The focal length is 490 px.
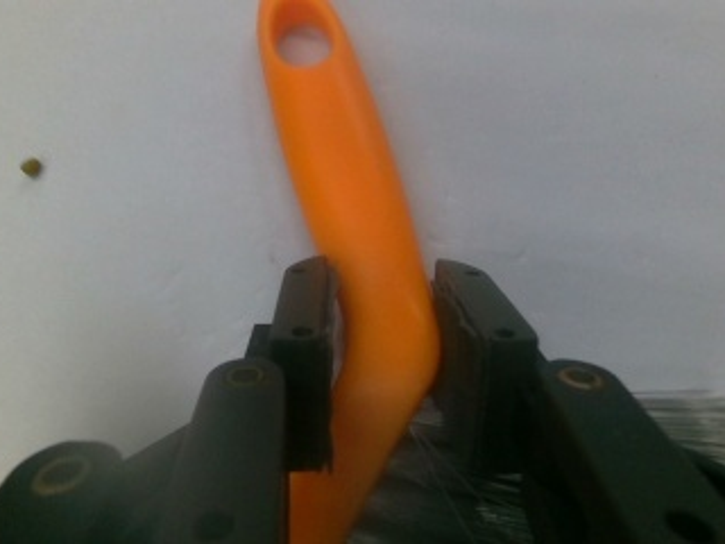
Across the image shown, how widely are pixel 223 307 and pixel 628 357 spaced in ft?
0.303

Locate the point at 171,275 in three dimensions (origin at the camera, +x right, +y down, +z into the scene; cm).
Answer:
(-4.7, 0.1, 11.9)

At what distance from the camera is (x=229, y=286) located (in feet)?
0.386

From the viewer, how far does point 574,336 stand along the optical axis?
0.112m

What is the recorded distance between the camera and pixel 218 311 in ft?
0.381

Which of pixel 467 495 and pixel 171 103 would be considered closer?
pixel 467 495

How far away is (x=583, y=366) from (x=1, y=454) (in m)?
0.124

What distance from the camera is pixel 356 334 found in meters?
0.089

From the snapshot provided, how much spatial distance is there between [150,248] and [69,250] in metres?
0.022

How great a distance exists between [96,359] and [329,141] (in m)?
0.076

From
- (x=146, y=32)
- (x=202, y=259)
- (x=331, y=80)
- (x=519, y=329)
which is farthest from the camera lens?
(x=146, y=32)

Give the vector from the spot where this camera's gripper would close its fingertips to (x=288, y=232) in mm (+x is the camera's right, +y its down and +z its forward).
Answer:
(-21, -16, 9)

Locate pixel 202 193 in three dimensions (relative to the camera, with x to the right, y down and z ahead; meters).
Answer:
(-0.041, -0.020, 0.125)

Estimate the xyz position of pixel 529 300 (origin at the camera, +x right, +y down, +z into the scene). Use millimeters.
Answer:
(38, 7, 115)

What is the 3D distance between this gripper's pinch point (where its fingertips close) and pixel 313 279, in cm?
2.9

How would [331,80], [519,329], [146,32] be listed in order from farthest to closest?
[146,32]
[331,80]
[519,329]

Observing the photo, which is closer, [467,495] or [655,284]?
[467,495]

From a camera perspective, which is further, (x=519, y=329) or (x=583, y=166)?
(x=583, y=166)

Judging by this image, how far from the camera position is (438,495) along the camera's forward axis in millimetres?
85

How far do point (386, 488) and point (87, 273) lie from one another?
0.089 meters

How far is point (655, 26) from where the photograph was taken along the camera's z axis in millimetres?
135

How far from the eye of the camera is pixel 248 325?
115 millimetres

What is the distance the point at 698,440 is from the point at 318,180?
3.76 inches

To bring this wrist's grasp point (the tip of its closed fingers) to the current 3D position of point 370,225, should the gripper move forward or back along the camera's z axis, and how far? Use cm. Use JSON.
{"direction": "back", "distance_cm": 2.2}

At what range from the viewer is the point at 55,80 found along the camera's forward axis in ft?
0.452

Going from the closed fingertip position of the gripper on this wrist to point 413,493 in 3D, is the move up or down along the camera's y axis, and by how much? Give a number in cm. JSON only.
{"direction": "down", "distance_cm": 3.2}

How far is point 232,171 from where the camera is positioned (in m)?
0.127
